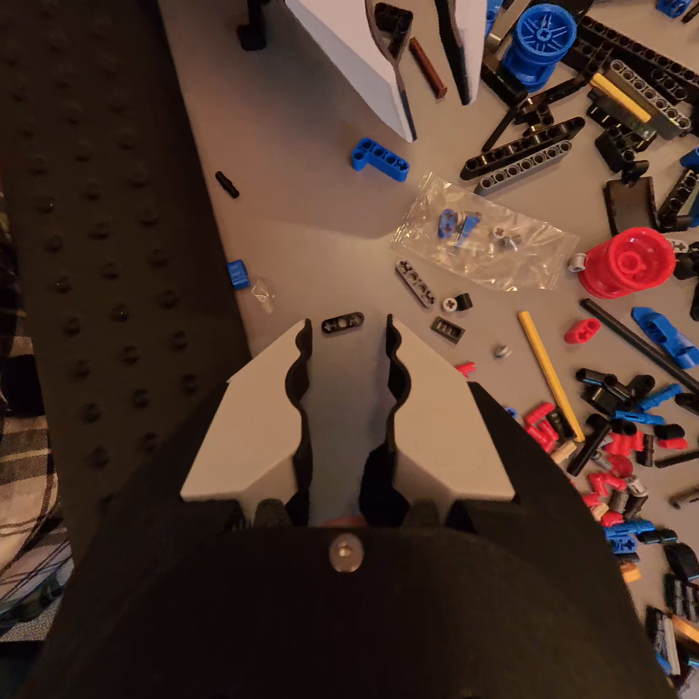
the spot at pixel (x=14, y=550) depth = 14.4 cm
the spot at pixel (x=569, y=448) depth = 14.7 cm
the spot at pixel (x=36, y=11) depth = 15.8 cm
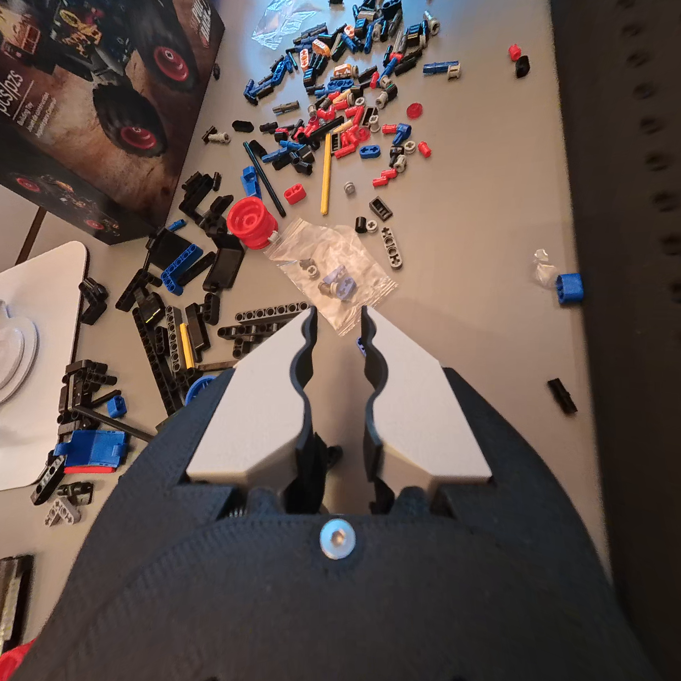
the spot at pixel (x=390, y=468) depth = 6.9 cm
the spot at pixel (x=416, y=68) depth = 21.6 cm
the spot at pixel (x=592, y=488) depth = 12.3 cm
